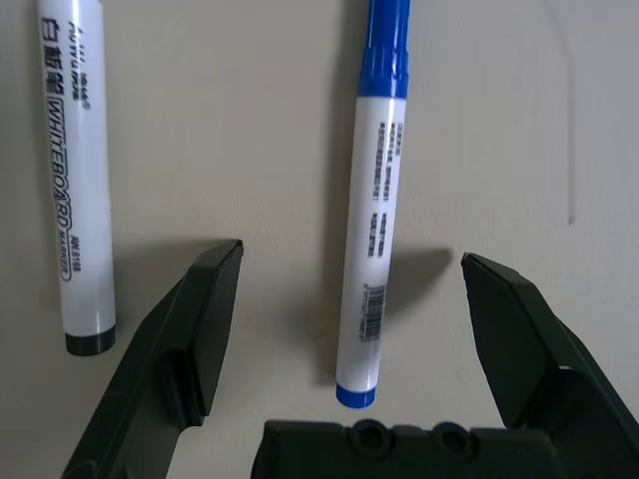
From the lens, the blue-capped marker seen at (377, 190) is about 12 cm away.
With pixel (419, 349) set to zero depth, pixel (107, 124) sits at -2 cm.
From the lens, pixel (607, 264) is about 14 cm away.
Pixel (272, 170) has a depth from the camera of 13 cm.
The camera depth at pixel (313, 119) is 12 cm.
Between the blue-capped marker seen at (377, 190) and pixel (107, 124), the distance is 9 cm.
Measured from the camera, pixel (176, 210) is 13 cm away.
